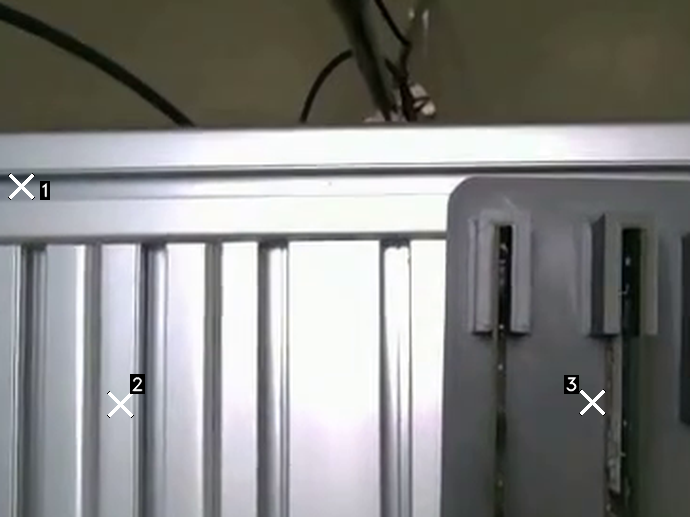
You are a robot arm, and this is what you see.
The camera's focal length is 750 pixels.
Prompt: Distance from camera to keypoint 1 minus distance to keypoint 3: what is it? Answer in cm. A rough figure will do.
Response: 5 cm

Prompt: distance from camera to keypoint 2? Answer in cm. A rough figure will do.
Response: 25 cm

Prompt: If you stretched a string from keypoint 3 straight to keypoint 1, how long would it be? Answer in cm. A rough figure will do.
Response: 20 cm

